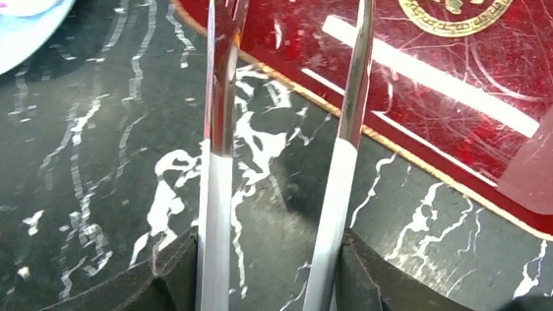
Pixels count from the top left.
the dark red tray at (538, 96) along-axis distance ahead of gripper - 8 centimeters
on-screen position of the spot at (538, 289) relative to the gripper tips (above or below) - below
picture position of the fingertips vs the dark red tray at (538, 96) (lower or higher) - lower
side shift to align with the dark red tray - 13 centimeters right
